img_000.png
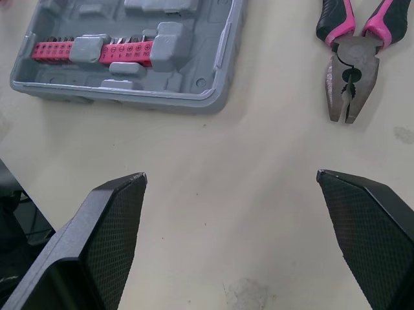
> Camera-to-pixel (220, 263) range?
6.3 inches.
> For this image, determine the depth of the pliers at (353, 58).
6.1 inches.
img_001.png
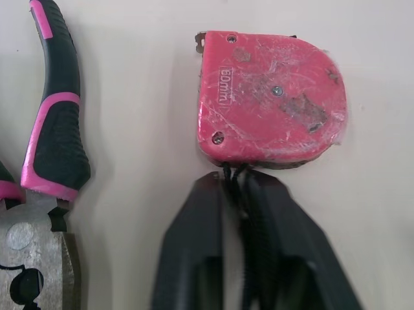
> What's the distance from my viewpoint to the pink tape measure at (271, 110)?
3.8 inches.
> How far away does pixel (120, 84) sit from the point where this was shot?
4.9 inches.
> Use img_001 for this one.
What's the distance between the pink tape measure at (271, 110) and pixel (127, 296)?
3.4 inches.
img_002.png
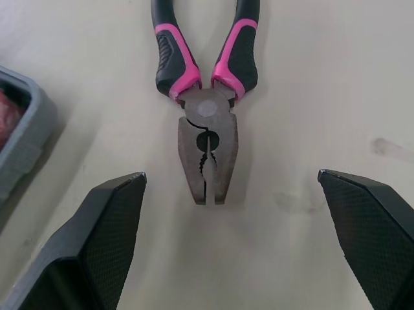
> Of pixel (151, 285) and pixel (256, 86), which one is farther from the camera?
Pixel (256, 86).
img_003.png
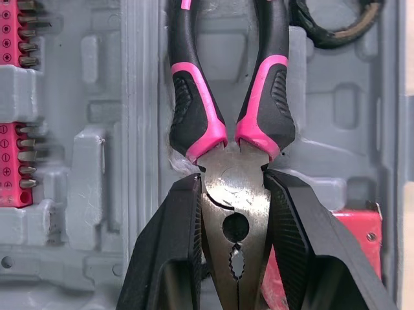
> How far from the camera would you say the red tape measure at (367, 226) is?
4.8 inches.
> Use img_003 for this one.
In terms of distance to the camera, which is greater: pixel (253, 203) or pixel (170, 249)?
Pixel (253, 203).
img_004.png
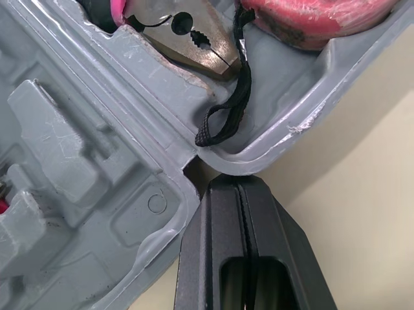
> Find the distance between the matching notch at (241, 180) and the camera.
3.3 inches.
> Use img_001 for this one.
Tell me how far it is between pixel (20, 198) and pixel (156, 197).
2.1 inches.
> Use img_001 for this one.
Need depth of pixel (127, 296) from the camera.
3.5 inches.
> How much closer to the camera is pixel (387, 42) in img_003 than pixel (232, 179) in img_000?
1.8 inches.
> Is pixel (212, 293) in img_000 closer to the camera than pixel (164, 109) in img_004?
No.
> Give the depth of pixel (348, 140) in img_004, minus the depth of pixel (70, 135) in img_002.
-1.3 inches.
